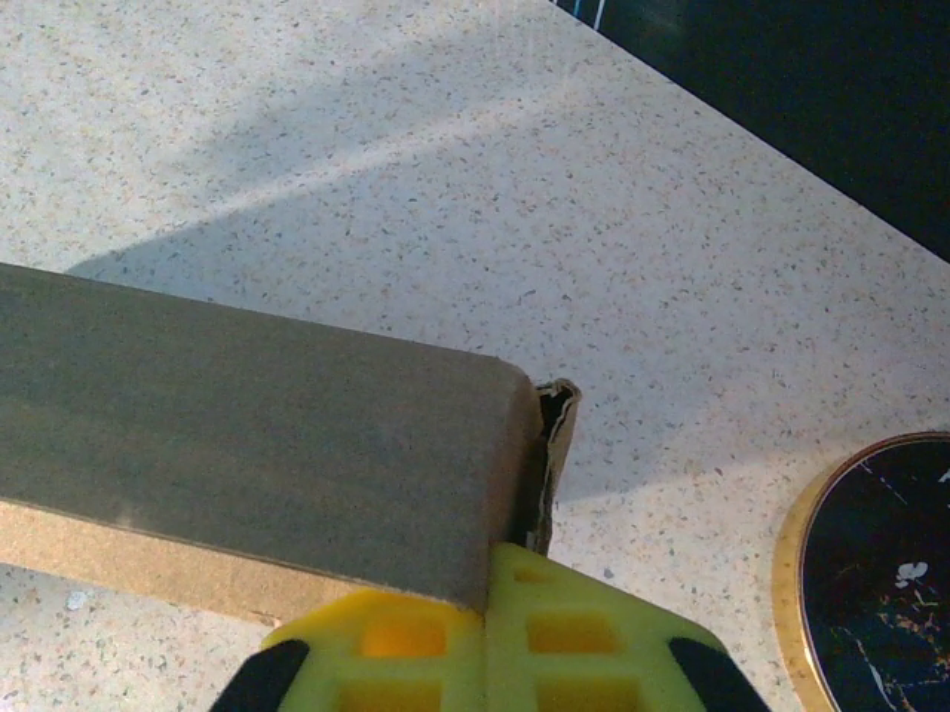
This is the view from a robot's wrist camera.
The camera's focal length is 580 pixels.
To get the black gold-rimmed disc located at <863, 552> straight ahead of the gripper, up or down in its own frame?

Down.

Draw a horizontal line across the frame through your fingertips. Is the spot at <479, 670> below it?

Yes.

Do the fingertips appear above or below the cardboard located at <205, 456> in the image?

Below.

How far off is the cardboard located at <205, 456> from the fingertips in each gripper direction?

Left by 42 millimetres, then up by 22 millimetres, then forward by 2 millimetres.

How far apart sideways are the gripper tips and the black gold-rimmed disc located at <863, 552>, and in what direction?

Right by 153 millimetres.

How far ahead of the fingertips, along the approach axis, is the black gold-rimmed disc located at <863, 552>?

105 millimetres.

